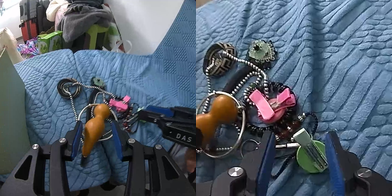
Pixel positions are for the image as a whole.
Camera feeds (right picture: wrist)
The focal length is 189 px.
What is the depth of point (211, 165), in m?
0.160
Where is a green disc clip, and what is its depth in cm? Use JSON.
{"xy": [311, 155], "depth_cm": 12.9}
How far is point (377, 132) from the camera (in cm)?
13.5
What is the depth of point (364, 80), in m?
0.156
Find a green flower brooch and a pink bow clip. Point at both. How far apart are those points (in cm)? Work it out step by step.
Green flower brooch: at (261, 50), depth ≈ 19.2 cm
Pink bow clip: at (274, 102), depth ≈ 15.5 cm
Offset in the image plane ≈ 5.5 cm
Depth offset = 19.2 - 15.5 = 3.7 cm
Total distance = √(offset in the image plane² + depth offset²) = √(5.5² + 3.7²) = 6.6 cm
